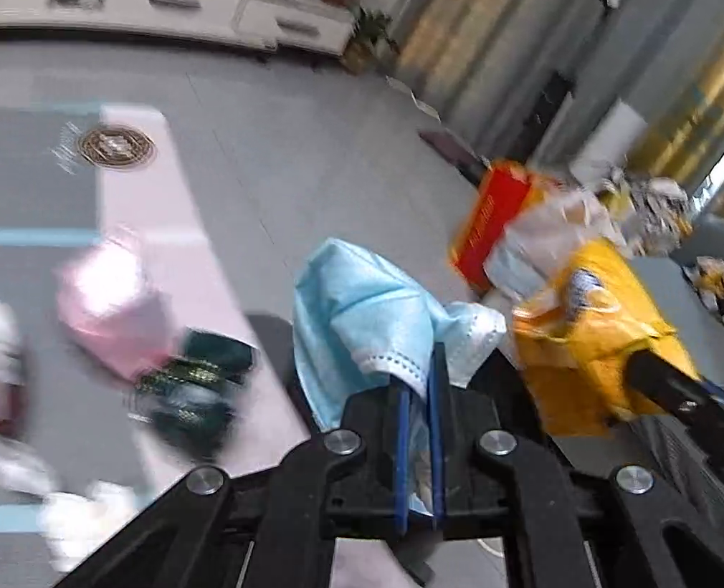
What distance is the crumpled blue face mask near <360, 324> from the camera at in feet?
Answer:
~0.4 feet
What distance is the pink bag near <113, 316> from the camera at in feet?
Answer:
~0.7 feet
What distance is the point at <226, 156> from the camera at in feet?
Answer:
~4.0 feet
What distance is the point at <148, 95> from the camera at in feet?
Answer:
~4.1 feet
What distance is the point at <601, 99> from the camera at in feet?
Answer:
~5.2 feet
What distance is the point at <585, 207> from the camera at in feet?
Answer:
~3.3 feet
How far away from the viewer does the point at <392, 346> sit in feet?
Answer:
~0.4 feet
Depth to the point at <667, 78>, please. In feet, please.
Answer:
~4.4 feet
